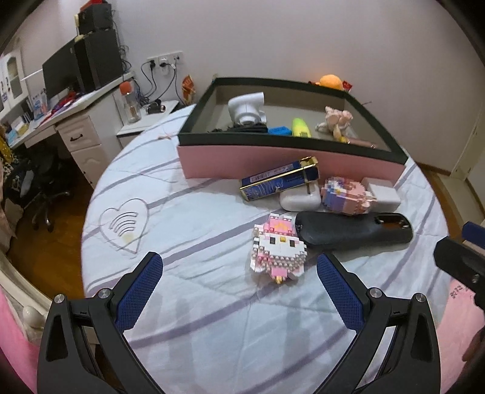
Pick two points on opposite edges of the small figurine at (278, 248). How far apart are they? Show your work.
Real size ≈ 4.3 cm
Edges: (252, 246), (307, 252)
Size in the image = √((307 - 252)² + (252 - 246)²) = 55 px
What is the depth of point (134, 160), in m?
0.23
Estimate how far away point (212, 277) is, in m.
0.14
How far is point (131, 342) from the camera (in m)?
0.10
